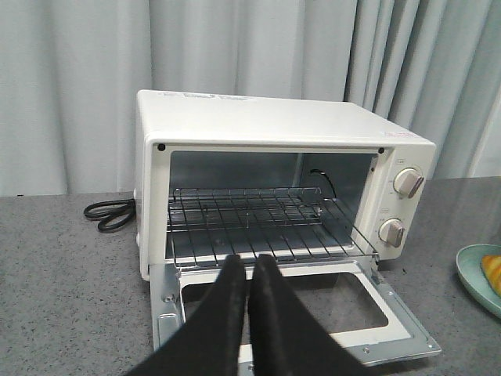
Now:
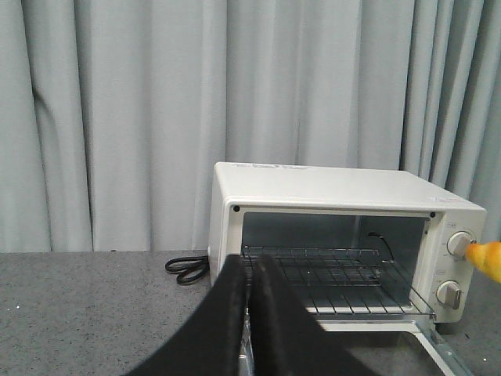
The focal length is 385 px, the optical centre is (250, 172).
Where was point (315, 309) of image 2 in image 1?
[253, 254]
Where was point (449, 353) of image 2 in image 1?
[390, 293]
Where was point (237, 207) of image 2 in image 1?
[162, 146]
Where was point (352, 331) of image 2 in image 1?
[293, 275]
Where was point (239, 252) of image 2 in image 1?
[167, 195]
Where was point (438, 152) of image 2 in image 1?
[383, 83]
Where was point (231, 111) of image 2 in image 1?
[156, 28]
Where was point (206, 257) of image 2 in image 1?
[132, 200]
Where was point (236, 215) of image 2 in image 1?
[161, 155]
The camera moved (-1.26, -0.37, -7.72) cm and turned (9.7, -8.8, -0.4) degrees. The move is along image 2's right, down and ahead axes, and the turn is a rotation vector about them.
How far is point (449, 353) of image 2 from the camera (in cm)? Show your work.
In image 1: (390, 293)
Lens distortion: small
Without the rotation = (390, 293) rotated by (-9.7, 8.8, 0.4) degrees = (474, 384)
Parallax in y = 384 - 353 = 31 px
Pixels from centre = 384 - 172 = 212 px
Depth = (focal length × move down - pixels from centre × move ahead) / parallax = (385 × (-0.37) - 212 × (-7.72)) / 31 = (-142.45 - (-1636.64)) / 31 = 1494.19 / 31 = 48.2 cm
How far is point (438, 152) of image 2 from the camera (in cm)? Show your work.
In image 1: (383, 83)
Lens distortion: small
Without the rotation = (383, 83) rotated by (-9.7, 8.8, 0.4) degrees = (450, 147)
Parallax in x = 450 - 438 = 12 px
Pixels from centre = 450 - 250 = 200 px
Depth = (focal length × move right - pixels from centre × move ahead) / parallax = (385 × (-1.26) - 200 × (-7.72)) / 12 = (-485.1 - (-1544)) / 12 = 1058.9 / 12 = 88.2 cm
